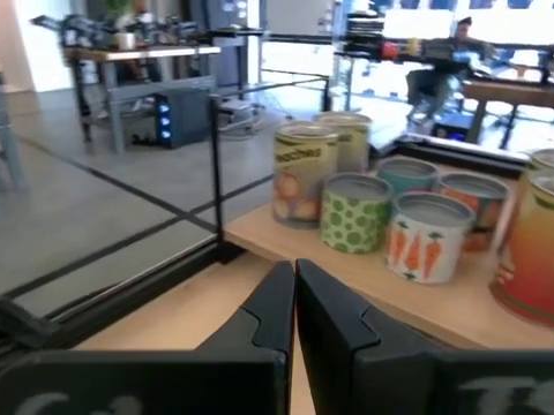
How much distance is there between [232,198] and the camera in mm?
2420

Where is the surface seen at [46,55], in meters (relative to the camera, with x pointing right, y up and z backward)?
(-2.816, 1.855, -4.408)

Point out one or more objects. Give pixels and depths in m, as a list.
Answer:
- carrot can (428, 236): 0.302 m

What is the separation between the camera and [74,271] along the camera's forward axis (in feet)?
5.39

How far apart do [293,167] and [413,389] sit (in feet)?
1.09

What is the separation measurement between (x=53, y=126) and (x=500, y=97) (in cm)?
396.2

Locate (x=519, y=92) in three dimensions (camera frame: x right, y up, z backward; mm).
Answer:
(1065, 504, -1687)

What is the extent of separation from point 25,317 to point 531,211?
389mm

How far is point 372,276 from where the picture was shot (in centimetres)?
32.8

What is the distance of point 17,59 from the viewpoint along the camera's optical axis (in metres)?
4.28

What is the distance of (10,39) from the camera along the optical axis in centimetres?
418.7

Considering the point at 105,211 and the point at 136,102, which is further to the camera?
the point at 136,102

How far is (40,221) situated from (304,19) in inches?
140.54

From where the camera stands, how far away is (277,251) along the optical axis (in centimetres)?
35.6

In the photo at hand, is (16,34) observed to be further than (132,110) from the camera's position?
Yes

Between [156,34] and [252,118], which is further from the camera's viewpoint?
[252,118]

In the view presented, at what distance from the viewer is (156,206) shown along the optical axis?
2.27m

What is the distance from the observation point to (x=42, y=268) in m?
1.66
